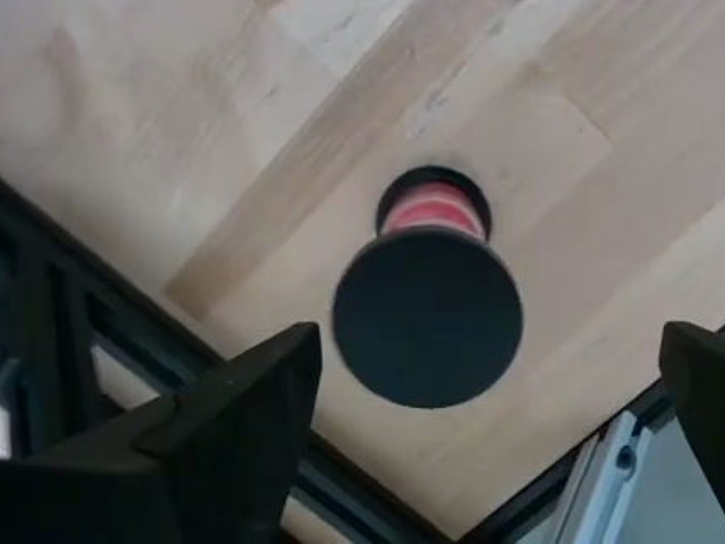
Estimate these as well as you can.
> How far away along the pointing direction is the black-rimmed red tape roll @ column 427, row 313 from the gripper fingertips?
0.019 meters.
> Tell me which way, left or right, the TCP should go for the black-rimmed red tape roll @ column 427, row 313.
Left.
